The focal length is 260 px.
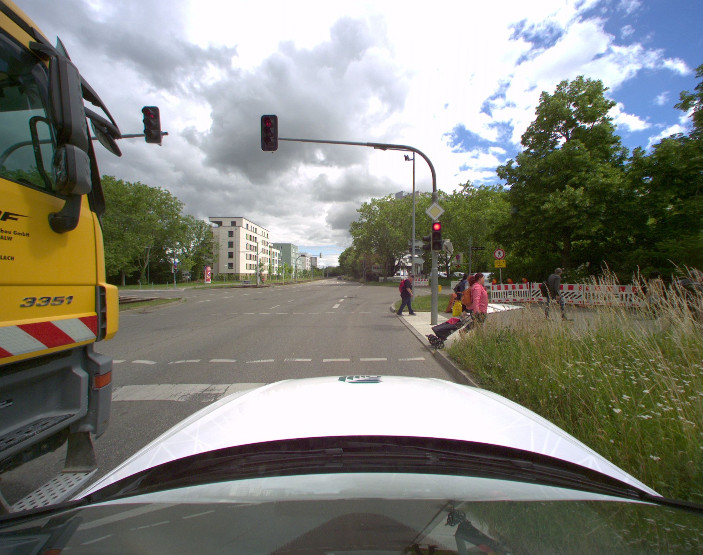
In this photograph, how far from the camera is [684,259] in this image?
1084cm

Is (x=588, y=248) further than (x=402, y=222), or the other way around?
(x=402, y=222)

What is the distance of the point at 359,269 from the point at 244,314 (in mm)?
52422

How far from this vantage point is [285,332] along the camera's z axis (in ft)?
24.0

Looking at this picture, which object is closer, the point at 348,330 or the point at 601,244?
the point at 348,330

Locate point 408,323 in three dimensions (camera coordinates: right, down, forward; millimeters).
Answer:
(1603, 1471, 8187)

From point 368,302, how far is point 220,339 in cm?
912

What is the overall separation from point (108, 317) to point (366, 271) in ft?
162

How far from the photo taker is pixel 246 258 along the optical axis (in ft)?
251

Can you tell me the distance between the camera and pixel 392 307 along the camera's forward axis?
11.6m

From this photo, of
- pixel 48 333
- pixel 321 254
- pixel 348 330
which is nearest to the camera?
pixel 48 333

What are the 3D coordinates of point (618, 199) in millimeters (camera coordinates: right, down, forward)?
(12557, -3600, 12596)

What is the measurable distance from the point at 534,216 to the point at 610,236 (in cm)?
417

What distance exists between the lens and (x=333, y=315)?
10.3m

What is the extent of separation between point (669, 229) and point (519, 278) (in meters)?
6.88

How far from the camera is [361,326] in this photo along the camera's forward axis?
800 cm

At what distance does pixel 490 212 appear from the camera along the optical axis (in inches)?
763

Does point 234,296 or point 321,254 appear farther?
point 321,254

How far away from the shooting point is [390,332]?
286 inches

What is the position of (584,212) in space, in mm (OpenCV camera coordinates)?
(10548, -2928, 12195)

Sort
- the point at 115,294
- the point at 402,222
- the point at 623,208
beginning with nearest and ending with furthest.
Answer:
the point at 115,294
the point at 623,208
the point at 402,222

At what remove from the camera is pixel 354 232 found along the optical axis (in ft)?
135

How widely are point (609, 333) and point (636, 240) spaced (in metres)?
13.9
